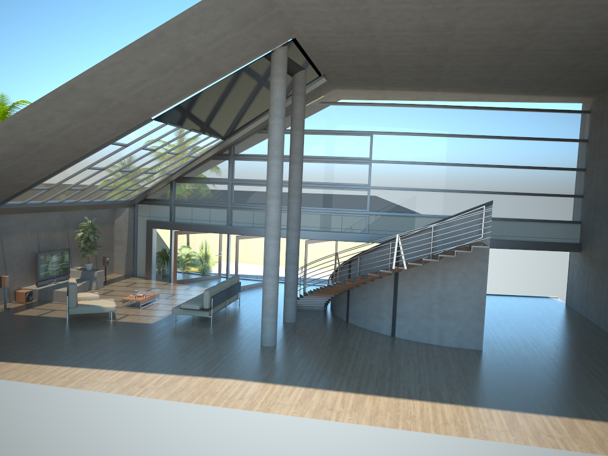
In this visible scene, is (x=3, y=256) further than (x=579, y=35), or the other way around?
(x=3, y=256)

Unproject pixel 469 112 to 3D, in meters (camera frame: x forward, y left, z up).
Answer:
(17.76, -5.58, 3.89)

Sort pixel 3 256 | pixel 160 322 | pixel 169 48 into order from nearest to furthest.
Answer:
pixel 169 48
pixel 160 322
pixel 3 256

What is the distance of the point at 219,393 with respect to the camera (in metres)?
9.46

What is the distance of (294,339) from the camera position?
13012 millimetres

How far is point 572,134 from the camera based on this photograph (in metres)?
17.7

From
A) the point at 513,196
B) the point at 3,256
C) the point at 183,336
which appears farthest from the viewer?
the point at 513,196

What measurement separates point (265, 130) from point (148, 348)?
30.5ft

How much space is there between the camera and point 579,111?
692 inches

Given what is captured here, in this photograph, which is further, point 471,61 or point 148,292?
point 148,292

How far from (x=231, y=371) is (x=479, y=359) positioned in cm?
568

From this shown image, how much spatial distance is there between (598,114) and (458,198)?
16.5ft

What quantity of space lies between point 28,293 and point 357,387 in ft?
35.8

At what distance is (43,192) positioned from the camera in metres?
14.1

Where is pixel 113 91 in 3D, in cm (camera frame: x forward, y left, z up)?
(1023, 371, 265)

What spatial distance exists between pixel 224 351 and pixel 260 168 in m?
8.40

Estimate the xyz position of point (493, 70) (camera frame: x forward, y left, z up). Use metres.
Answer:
(14.25, -5.12, 4.25)

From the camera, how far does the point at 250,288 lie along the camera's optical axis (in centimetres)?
1923

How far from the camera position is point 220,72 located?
11809 mm

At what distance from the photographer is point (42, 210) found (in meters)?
15.3

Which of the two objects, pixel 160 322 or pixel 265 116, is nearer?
pixel 160 322

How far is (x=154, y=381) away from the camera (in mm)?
9914

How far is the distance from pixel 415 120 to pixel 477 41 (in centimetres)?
623
